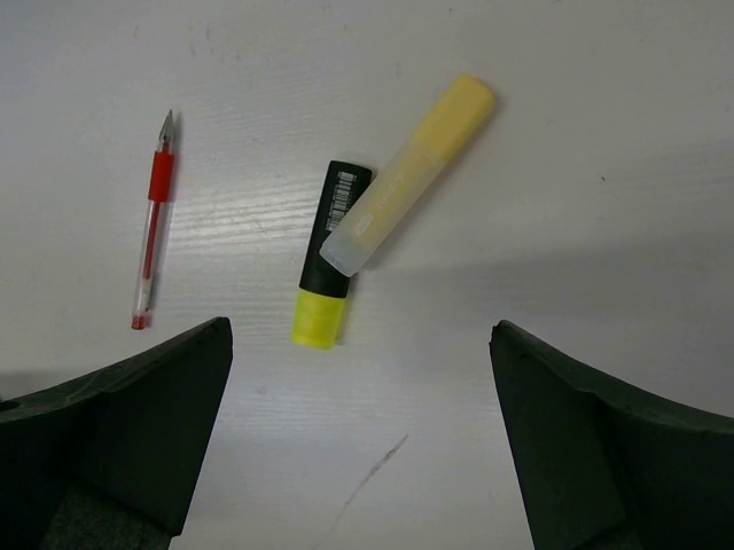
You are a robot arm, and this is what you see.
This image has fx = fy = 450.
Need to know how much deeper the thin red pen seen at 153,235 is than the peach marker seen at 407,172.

Just about 52 millimeters.

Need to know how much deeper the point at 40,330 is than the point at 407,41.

Just about 69 millimeters.

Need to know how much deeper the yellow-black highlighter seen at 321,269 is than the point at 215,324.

Just about 111 millimeters.

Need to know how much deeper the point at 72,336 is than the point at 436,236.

Just about 53 millimeters.

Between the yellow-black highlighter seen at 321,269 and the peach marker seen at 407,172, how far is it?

The distance is about 70 millimeters.

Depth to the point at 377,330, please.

Maybe 263 millimeters.

